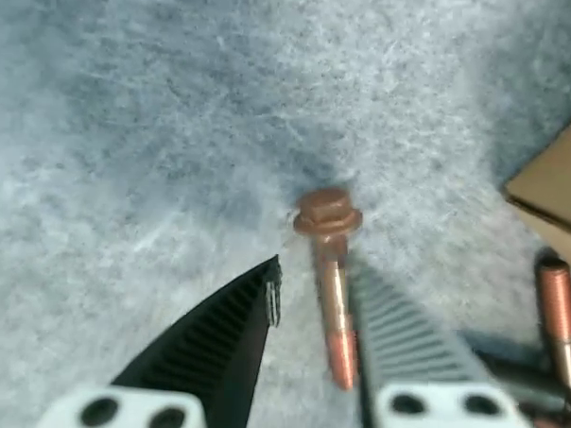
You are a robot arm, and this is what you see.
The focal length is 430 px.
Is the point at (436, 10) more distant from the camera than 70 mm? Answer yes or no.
Yes.

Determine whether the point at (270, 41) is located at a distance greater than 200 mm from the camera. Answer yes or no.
No.

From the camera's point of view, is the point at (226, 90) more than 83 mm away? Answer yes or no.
Yes.

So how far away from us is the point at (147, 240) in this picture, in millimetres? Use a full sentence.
The z-distance from the camera to the point at (147, 240) is 132 mm.

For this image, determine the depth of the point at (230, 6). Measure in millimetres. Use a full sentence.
The estimated depth of the point at (230, 6) from the camera is 115 mm.

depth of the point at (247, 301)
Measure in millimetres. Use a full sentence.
Relative to the camera, the point at (247, 301) sits at a depth of 113 mm.

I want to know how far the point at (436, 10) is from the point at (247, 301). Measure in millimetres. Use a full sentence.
As the crow flies, the point at (436, 10) to the point at (247, 301) is 97 mm.

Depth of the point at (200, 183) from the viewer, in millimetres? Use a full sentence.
The point at (200, 183) appears at a camera distance of 128 mm.

